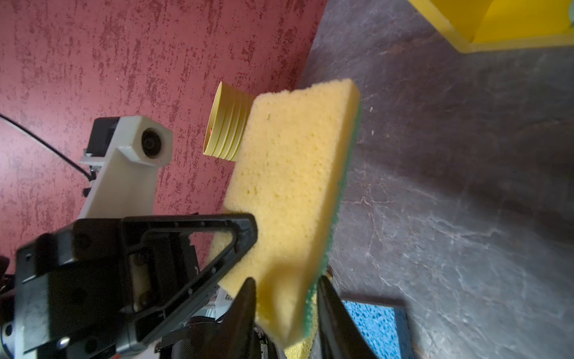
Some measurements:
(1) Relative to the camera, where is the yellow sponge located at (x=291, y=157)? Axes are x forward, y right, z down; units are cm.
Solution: [11.4, 0.5, -0.9]
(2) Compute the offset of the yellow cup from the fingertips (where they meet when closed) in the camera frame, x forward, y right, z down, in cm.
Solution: [20.0, -7.4, -14.9]
